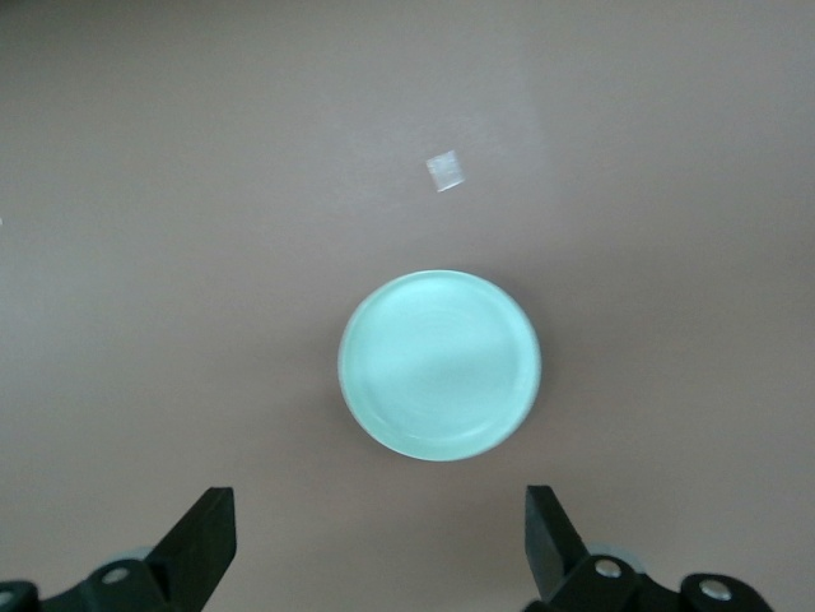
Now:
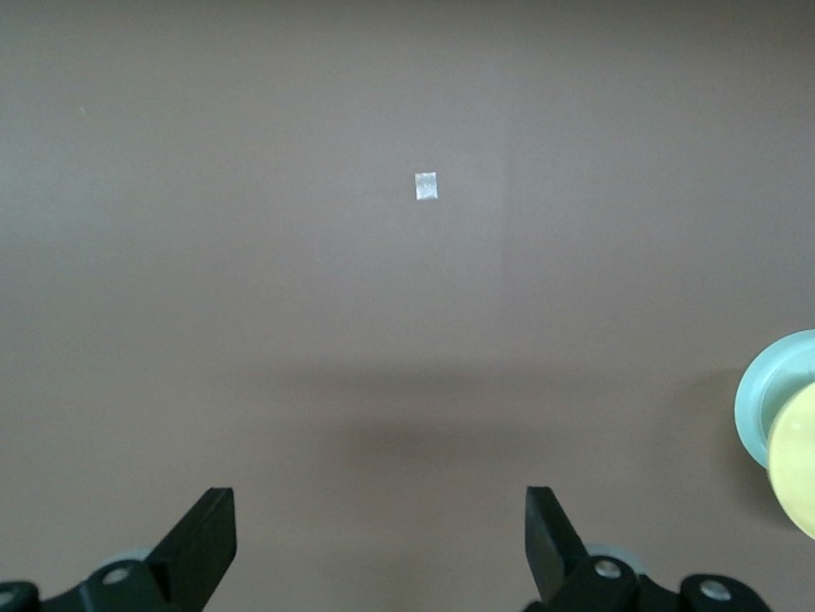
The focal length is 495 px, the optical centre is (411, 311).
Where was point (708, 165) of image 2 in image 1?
[798, 29]
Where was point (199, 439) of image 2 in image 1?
[284, 549]
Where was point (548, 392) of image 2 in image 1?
[670, 370]
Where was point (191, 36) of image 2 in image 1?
[108, 91]
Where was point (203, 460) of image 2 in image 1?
[297, 570]
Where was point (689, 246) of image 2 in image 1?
[797, 142]
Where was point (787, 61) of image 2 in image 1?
out of view
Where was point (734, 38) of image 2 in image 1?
out of view
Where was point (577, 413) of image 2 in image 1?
[711, 383]
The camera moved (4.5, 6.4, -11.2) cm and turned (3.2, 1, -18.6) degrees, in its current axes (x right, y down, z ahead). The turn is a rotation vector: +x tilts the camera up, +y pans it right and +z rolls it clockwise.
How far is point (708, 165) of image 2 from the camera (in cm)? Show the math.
In image 1: (798, 29)
Lens distortion: small
Corrected for the turn = (798, 29) rotated by (-3.2, -1, 18.6) degrees = (839, 198)
Disparity in x = 839 - 708 = 131 px
Pixels from centre = 839 - 411 = 428 px
Depth = (focal length × move right - pixels from centre × move ahead) / disparity = (495 × 4.5 - 428 × (-11.2)) / 131 = (2227.5 - (-4793.6)) / 131 = 7021.1 / 131 = 53.6 cm
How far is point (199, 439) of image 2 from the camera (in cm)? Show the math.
In image 1: (284, 549)
Lens distortion: small
Corrected for the turn = (284, 549) rotated by (-3.2, -1, 18.6) degrees = (195, 528)
Disparity in y = 528 - 439 = 89 px
Pixels from centre = 528 - 311 = 217 px
Depth = (focal length × move down - pixels from centre × move ahead) / disparity = (495 × 6.4 - 217 × (-11.2)) / 89 = (3168 - (-2430.4)) / 89 = 5598.4 / 89 = 62.9 cm
